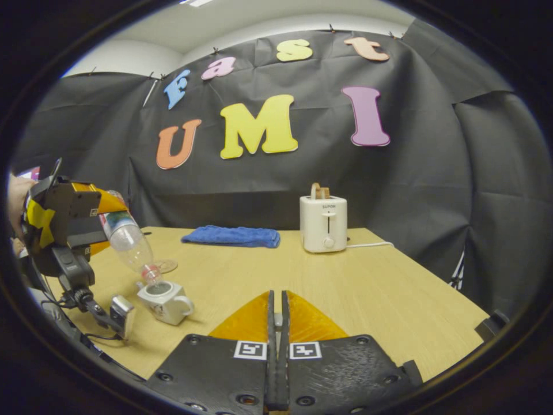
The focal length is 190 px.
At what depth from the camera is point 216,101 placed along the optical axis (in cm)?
78.4

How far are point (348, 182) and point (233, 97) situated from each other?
73.0cm

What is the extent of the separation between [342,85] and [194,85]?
88.6 cm

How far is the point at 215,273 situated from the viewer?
0.387 meters

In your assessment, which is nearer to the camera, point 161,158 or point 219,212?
point 219,212

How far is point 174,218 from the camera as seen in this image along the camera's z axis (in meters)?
0.883

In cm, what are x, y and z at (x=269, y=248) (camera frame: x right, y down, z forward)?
(-2.3, 14.8, 57.7)

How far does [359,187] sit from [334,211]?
0.267 meters

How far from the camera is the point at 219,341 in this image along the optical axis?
62mm

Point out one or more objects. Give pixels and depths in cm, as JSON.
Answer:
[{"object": "white toaster", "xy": [323, 223], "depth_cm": 48.1}, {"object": "folded blue cloth", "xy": [231, 236], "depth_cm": 63.8}]

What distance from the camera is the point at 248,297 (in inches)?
11.40

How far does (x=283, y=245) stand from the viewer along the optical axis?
590 mm

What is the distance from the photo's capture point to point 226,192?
31.00 inches

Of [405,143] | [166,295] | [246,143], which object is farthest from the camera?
[246,143]

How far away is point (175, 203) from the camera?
866mm

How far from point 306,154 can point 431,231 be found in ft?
2.037

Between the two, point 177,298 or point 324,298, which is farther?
point 324,298

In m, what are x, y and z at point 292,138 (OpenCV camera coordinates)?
(0.065, -0.317, 0.694)
